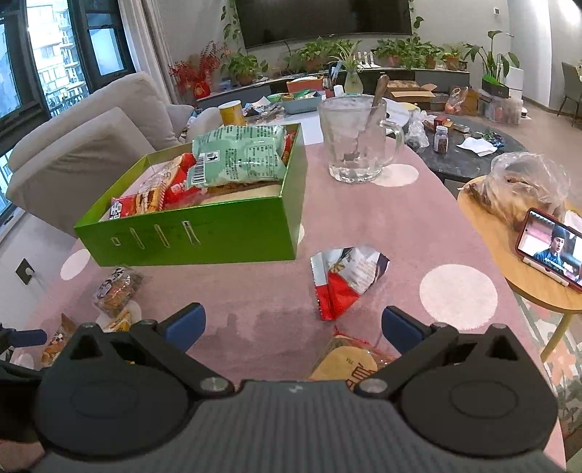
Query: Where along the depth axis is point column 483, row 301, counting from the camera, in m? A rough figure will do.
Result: Its depth is about 0.18 m.
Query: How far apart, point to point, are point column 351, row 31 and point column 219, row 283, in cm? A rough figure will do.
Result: About 263 cm apart.
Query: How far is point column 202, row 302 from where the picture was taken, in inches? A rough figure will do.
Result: Its depth is about 9 in.
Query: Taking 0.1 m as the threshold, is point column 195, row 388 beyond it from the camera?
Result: No.
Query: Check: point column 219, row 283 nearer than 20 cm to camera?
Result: No.
